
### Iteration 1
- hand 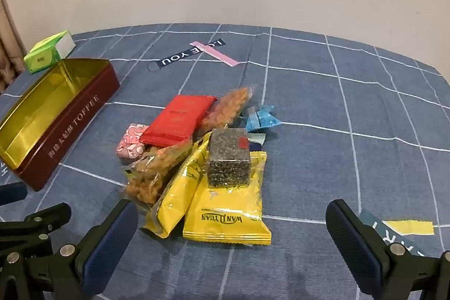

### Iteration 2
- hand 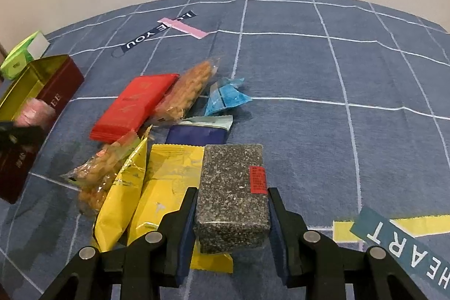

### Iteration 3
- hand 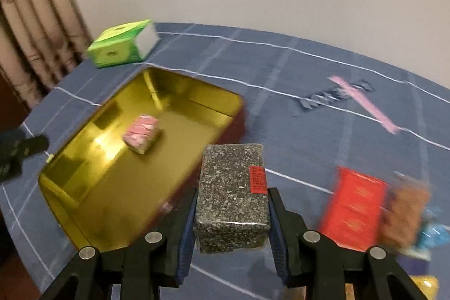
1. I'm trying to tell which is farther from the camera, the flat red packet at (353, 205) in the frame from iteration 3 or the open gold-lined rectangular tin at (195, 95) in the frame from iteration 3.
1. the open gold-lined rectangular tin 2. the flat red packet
1
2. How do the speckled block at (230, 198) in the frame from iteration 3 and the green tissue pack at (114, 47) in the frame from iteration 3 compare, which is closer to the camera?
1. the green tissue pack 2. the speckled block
2
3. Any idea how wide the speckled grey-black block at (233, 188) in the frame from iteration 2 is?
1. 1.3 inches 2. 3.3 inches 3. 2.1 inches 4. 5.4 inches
1
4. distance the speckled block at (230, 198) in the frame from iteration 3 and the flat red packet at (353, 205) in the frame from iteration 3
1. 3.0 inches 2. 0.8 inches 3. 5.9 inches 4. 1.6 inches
3
